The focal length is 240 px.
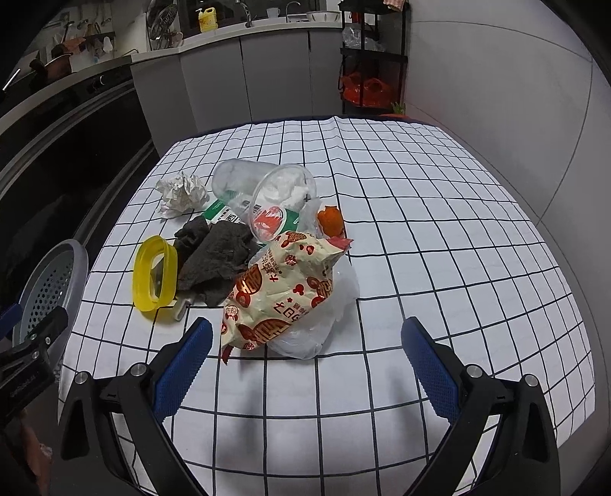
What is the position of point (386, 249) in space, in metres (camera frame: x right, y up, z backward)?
(0.081, 0.011, -0.231)

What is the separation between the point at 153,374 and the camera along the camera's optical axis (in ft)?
0.21

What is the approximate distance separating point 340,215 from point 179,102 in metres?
1.27

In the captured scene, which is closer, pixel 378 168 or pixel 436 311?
pixel 436 311

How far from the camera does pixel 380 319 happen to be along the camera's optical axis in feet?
0.61

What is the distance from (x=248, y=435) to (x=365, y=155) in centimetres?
40.7

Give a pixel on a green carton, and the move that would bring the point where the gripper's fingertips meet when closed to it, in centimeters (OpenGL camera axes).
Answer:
(218,212), offset (-9.9, 9.0, -11.5)

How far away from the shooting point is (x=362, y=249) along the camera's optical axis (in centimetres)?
23.2

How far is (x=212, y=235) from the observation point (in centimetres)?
20.6

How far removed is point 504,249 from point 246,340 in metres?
0.31

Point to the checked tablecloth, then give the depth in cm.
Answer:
[439,237], 23.8 cm

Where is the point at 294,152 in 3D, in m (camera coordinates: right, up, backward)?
(-0.020, 0.186, -0.373)

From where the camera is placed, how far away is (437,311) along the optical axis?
18.4 centimetres

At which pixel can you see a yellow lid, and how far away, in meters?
(155, 273), 0.211 meters

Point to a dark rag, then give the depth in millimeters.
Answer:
(218, 256), 200 millimeters

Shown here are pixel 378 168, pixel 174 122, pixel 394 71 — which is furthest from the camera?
pixel 174 122

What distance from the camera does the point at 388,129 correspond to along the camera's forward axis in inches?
17.10

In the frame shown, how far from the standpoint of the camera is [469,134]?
48.6 cm

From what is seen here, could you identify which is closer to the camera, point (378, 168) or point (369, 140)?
point (378, 168)

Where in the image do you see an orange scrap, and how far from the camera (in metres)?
(330, 220), 0.216 metres

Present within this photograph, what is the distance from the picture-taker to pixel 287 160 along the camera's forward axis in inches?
14.02

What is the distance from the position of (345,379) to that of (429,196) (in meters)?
0.26

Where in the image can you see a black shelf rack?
(370, 57)
